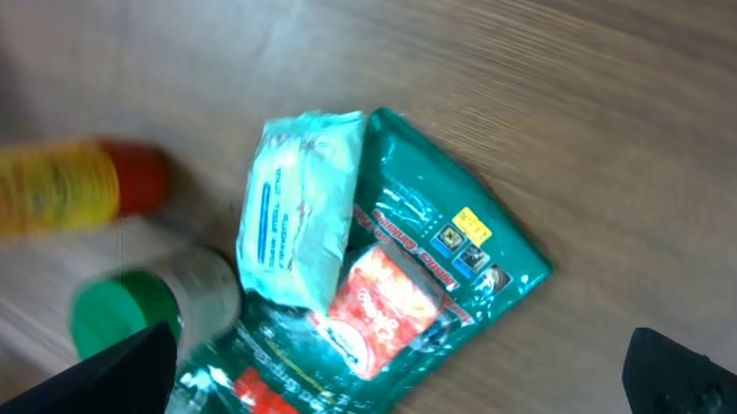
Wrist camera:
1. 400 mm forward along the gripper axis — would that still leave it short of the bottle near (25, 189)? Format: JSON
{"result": false}
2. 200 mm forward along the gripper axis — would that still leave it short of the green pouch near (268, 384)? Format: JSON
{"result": false}
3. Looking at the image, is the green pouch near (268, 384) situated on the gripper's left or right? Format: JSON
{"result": "left"}
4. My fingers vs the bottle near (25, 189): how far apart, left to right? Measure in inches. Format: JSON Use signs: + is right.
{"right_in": -7.8}
